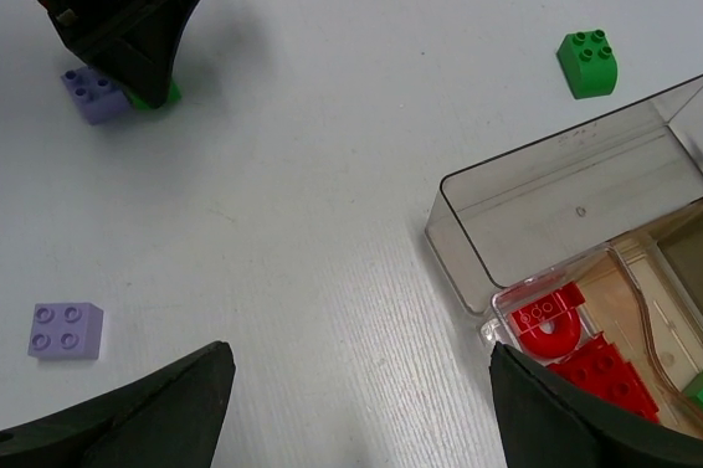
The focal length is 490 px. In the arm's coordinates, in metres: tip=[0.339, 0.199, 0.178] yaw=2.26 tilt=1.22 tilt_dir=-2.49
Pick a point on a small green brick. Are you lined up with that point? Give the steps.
Small green brick: pixel (586, 58)
Where the gripper would land if it went straight down: (345, 412)
Gap right in the image ~ 0.176 m
Gap up in the image ~ 0.266 m
Image right, in the arm's axes = (cos(yaw), sin(yaw)) = (cos(2.26), sin(2.26)) = (-0.636, 0.772)
Image up, in the arm's axes = (-sin(yaw), cos(yaw)) = (-0.772, -0.636)
Move = gap right * image right + gap up * image up = 0.176 * (-0.636, 0.772) + 0.266 * (-0.772, -0.636) = (-0.317, -0.033) m
Target = tip + move = (0.339, 0.199) + (-0.317, -0.033) = (0.022, 0.166) m
Length of the move = sqrt((-0.317)**2 + (-0.033)**2) = 0.319 m
Lined up (within 0.02 m)? 0.319 >= 0.02, so no
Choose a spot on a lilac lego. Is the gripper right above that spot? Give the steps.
Lilac lego: pixel (67, 328)
Where the gripper would land if it went straight down: (345, 412)
Gap right in the image ~ -0.167 m
Gap up in the image ~ 0.044 m
Image right, in the arm's axes = (cos(yaw), sin(yaw)) = (cos(2.26), sin(2.26)) = (-0.636, 0.772)
Image up, in the arm's axes = (-sin(yaw), cos(yaw)) = (-0.772, -0.636)
Move = gap right * image right + gap up * image up = -0.167 * (-0.636, 0.772) + 0.044 * (-0.772, -0.636) = (0.072, -0.157) m
Target = tip + move = (0.339, 0.199) + (0.072, -0.157) = (0.411, 0.042) m
Length of the move = sqrt(0.072**2 + (-0.157)**2) = 0.173 m
Lined up (within 0.02 m)? 0.173 >= 0.02, so no
